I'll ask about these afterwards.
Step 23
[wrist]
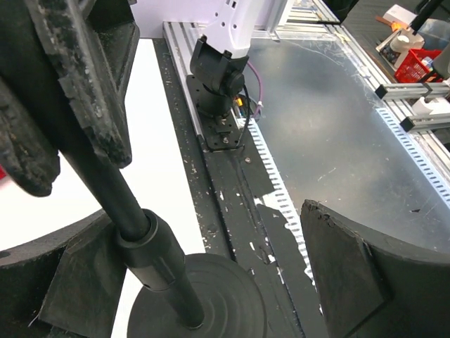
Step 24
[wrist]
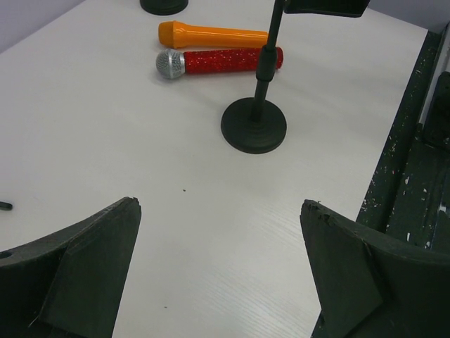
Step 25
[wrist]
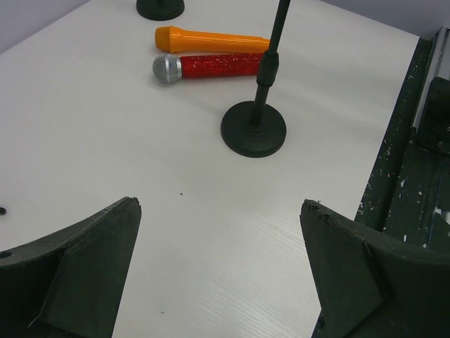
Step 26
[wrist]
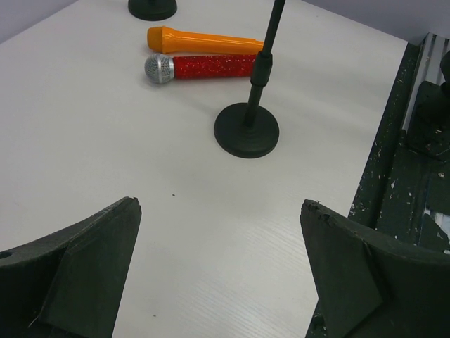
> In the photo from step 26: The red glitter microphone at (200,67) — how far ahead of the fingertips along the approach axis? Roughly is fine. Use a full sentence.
Projected onto the approach axis, the distance from the fingertips to the red glitter microphone at (200,67) comes to 38 centimeters.
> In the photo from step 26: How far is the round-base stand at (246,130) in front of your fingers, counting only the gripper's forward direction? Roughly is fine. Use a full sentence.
Moving straight along its axis, the tool tip reaches the level of the round-base stand at (246,130) after 25 centimeters.
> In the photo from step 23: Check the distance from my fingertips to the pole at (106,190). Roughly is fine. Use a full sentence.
The gap between the jaw tips and the pole at (106,190) is about 7 centimeters.
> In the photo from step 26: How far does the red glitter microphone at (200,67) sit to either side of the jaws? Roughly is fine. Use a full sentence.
The off-center distance of the red glitter microphone at (200,67) from the gripper centerline is 4 centimeters left.
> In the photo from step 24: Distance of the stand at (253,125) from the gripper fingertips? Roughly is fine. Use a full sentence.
The stand at (253,125) is located 31 centimeters from the end effector's fingertips.
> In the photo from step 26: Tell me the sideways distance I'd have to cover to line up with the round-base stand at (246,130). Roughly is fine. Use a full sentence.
The left/right gap between the gripper fingers and the round-base stand at (246,130) measures 4 centimeters right.
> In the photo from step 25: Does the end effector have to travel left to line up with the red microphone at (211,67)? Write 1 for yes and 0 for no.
1
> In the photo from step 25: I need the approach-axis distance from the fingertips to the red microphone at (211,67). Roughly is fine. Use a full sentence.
The approach-axis offset between the TCP and the red microphone at (211,67) is 38 centimeters.
